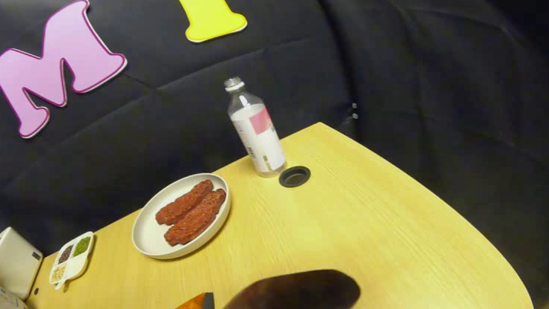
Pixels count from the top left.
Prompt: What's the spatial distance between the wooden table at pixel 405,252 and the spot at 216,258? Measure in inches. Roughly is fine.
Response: around 9 in

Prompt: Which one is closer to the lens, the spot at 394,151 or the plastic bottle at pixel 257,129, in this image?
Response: the plastic bottle at pixel 257,129

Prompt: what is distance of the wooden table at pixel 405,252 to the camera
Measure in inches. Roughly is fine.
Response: around 8 in

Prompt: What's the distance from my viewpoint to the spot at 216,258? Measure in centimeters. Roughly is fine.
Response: around 28 cm

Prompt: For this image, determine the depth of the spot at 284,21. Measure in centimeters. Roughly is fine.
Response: around 57 cm

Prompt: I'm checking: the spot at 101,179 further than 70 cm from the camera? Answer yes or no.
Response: no

